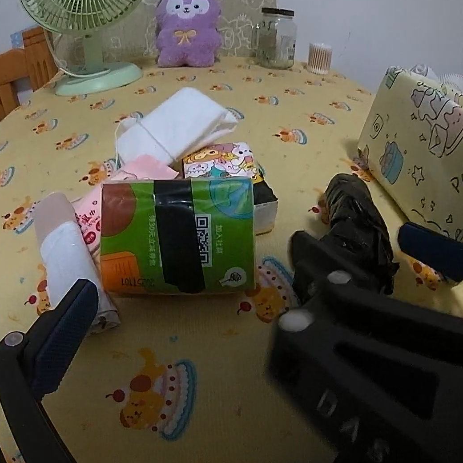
Where along the depth axis is the folded white cloth, counting from the camera? Use cm.
approx. 19.8 cm
How far is the green tissue pack at (179, 237) to the cartoon tissue pack at (223, 162)? Use cm.
approx. 8.1 cm
Which object lies further away from the lens, the purple plush or the green tissue pack at (179, 237)?
the purple plush
Estimate the distance between the camera and the pink wipes pack at (90, 215). Use cm.
approx. 16.1 cm
I'd like to know the width of the green tissue pack at (179, 237). Use cm.
approx. 7.0 cm
Which lies at a shorter distance from the camera: the cartoon tissue pack at (223, 162) or the beige-and-white roll?
the beige-and-white roll
